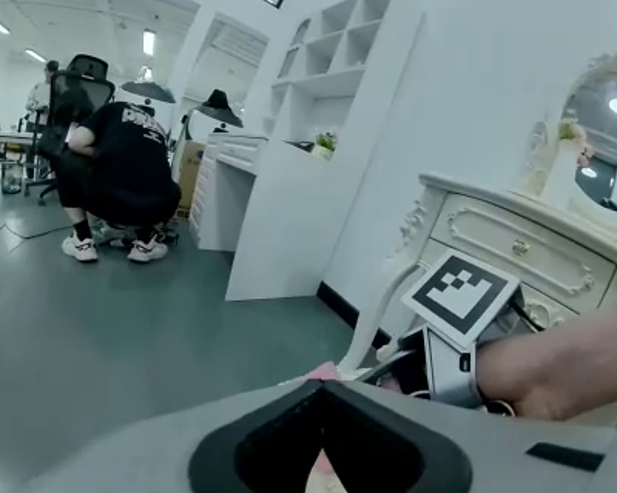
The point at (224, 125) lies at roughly 82.8 inches from the camera.
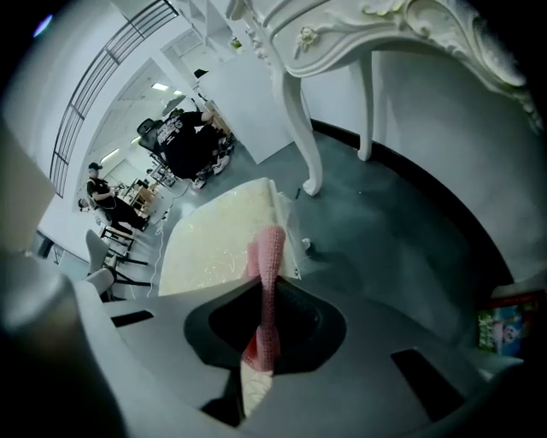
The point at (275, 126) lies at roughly 34.3 inches from the camera.
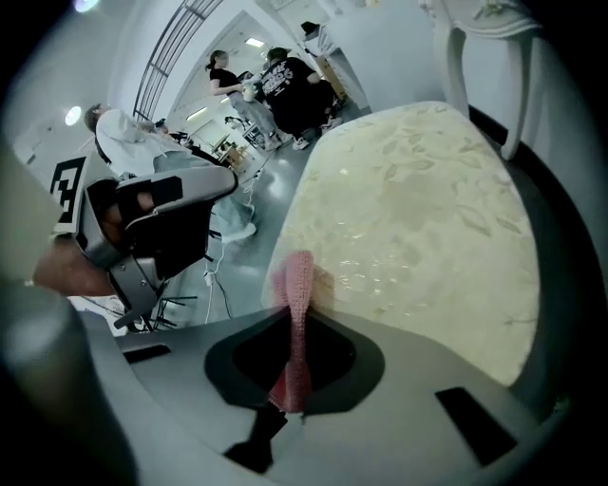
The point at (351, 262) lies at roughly 4.0 inches from the camera.
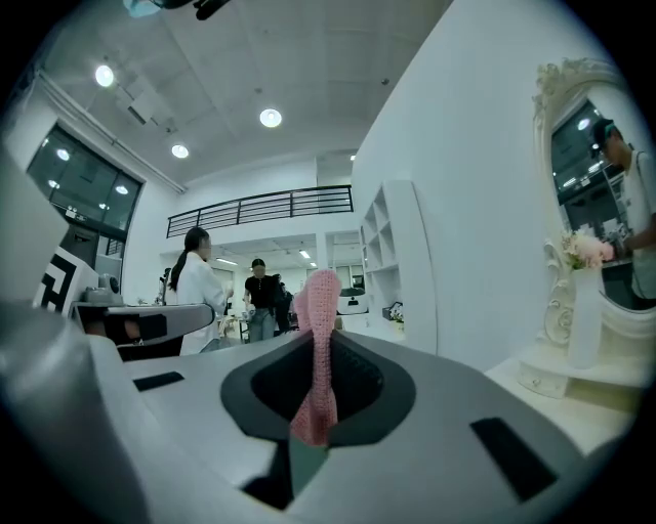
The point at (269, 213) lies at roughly 143.0 inches from the camera.
